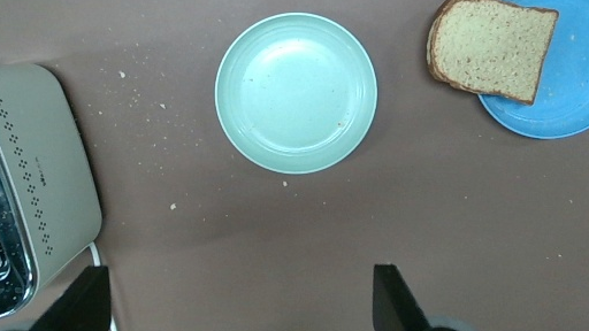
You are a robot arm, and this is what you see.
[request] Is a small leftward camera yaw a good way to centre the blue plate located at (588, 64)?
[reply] no
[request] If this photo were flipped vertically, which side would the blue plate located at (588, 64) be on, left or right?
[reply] right
